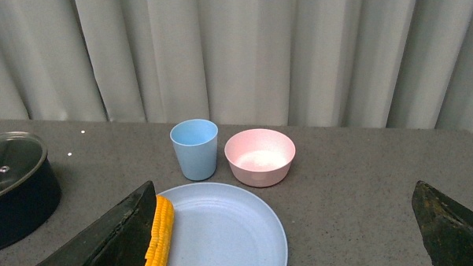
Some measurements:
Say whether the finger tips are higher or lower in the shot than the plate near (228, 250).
In the shot, the finger tips appear higher than the plate near (228, 250).
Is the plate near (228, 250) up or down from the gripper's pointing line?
The gripper should go down.
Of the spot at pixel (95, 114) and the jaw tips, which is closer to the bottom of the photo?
The jaw tips are closer to the bottom edge than the spot at pixel (95, 114).
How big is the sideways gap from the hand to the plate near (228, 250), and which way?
About 3.9 cm to the left, I think.
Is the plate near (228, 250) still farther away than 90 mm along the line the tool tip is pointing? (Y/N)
Y
